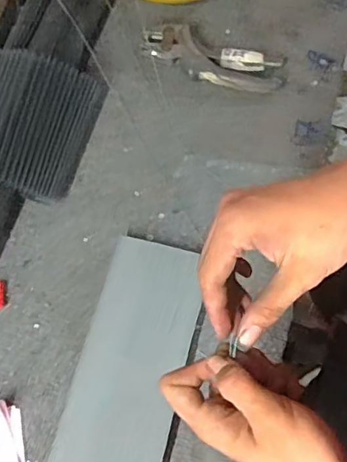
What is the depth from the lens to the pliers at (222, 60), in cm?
63.9
